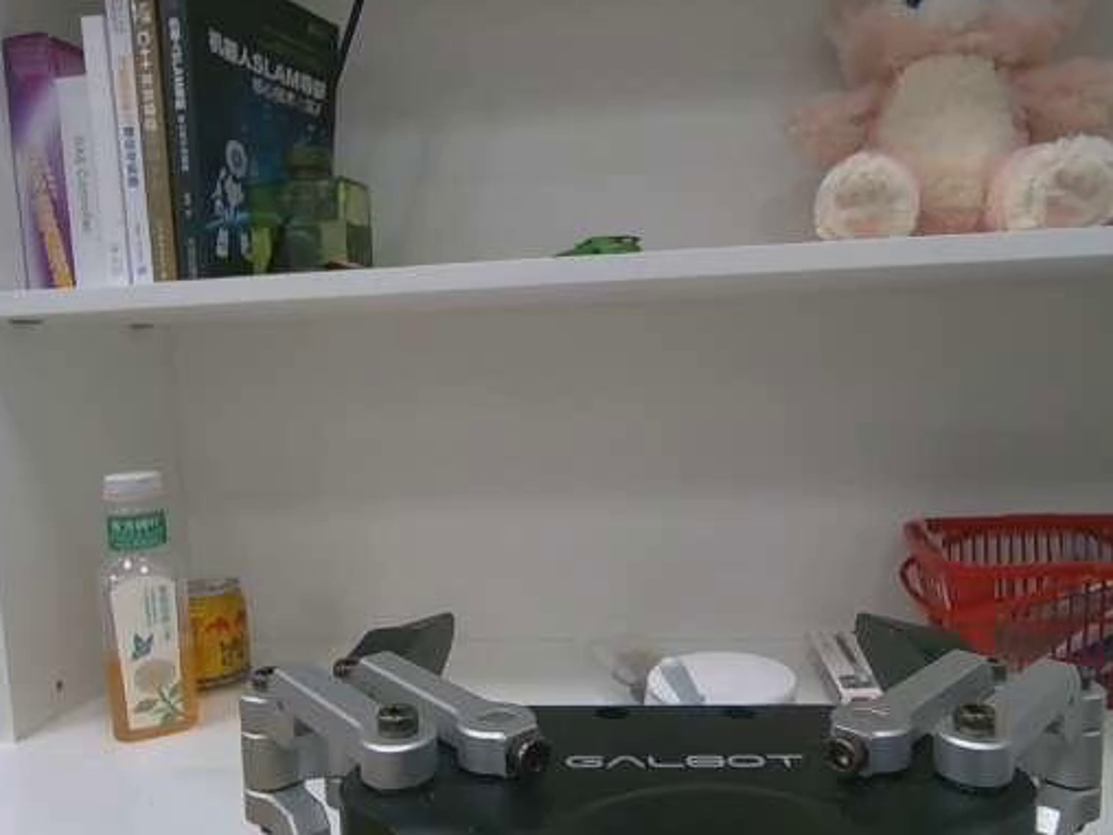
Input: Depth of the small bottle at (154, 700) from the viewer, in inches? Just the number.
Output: 26.0
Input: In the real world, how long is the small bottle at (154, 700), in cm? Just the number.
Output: 20.4
